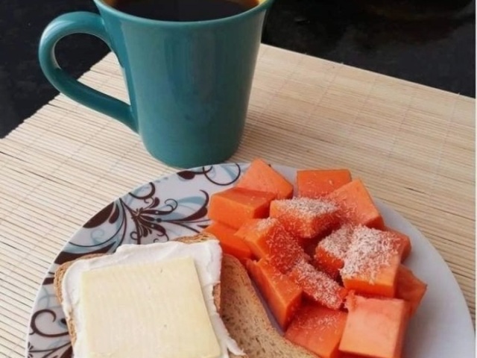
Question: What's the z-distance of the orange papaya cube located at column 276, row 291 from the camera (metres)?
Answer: 0.528m

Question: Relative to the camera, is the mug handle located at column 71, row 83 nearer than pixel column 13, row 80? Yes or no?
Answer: yes

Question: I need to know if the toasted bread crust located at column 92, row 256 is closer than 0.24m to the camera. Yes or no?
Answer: no

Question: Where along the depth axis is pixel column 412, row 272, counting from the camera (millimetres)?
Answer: 547mm

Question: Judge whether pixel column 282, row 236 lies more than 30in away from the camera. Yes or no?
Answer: no

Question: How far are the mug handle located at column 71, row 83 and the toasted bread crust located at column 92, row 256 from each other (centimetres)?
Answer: 12.9cm

